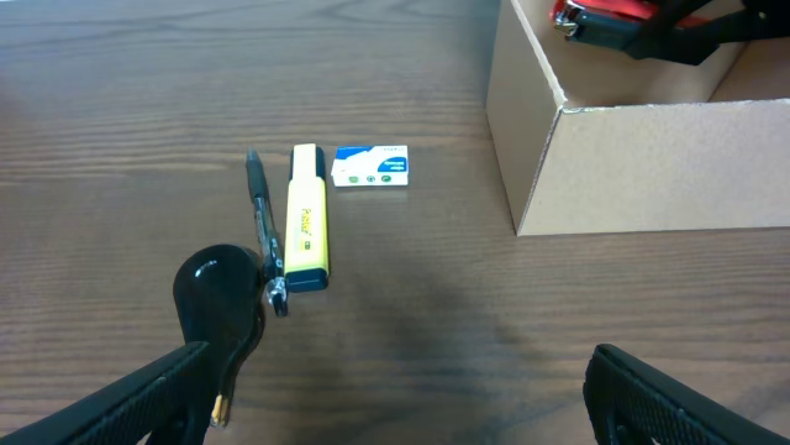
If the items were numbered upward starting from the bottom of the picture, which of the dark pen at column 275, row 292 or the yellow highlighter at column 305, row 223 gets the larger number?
the yellow highlighter
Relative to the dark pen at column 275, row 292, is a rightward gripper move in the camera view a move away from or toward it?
away from
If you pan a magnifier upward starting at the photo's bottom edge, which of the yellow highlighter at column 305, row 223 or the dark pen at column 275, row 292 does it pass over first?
the dark pen
